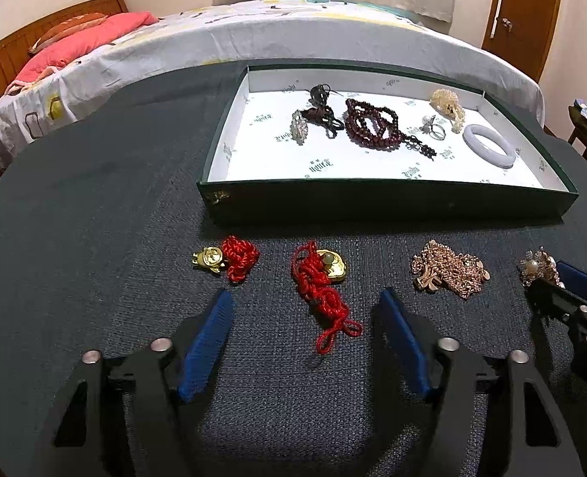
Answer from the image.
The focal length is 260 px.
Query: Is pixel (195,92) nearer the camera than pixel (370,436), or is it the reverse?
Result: pixel (370,436)
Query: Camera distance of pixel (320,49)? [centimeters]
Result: 41.5 centimetres
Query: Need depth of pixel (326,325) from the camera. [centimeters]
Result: 12.1 centimetres
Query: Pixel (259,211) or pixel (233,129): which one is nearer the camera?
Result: pixel (259,211)
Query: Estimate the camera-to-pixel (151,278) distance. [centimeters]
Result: 13.5 centimetres
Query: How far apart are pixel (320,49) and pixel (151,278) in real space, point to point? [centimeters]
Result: 49.9 centimetres
